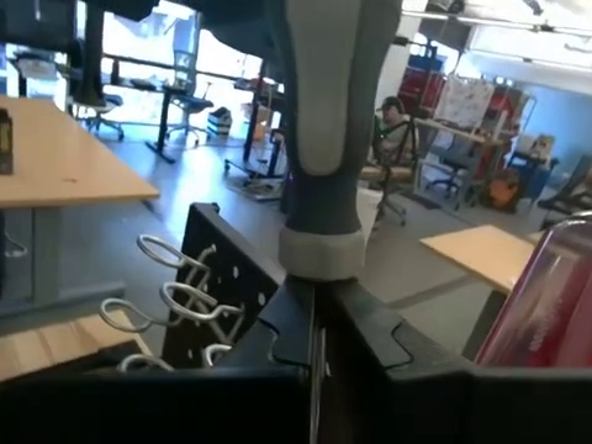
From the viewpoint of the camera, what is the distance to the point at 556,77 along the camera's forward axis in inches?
159.73

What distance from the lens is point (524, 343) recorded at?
11.2 centimetres

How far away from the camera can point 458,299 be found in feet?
9.510

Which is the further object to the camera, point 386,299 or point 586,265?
point 386,299

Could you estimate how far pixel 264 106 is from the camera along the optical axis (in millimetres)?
3847

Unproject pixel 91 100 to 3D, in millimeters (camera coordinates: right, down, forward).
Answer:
(-1560, -930, 3033)

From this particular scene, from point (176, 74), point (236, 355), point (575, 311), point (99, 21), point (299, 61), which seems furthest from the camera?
point (176, 74)

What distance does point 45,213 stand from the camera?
1630 mm

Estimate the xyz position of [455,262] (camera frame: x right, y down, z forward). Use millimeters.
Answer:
(592, 148, 1487)

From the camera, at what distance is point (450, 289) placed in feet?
9.885

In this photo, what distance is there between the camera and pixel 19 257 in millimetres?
1936

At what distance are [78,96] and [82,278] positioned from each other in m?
1.660

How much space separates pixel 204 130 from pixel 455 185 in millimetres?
3008

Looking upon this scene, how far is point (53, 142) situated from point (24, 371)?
65.69 inches

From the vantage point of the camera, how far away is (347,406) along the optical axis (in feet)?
0.259

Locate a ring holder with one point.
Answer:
[168, 296]

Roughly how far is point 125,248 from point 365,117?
8.530ft

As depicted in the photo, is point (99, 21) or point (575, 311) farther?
point (99, 21)
